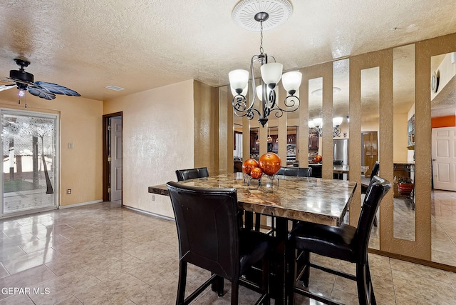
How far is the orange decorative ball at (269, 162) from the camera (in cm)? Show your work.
Opposite edges: (269, 152), (269, 176)
True span ≈ 19.8 cm
Span in the image = 176 - 152 = 24 px
Focal length ≈ 220 px
Distance from the camera = focal length · true span / span in the image = 220 · 19.8 / 24 = 181.5 cm
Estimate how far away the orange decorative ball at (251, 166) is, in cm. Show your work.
Opposite edges: (243, 172), (256, 159)
True span ≈ 15.6 cm
Span in the image = √((256 - 243)² + (172 - 159)²) = 18 px
Distance from the camera = focal length · true span / span in the image = 220 · 15.6 / 18 = 190.7 cm
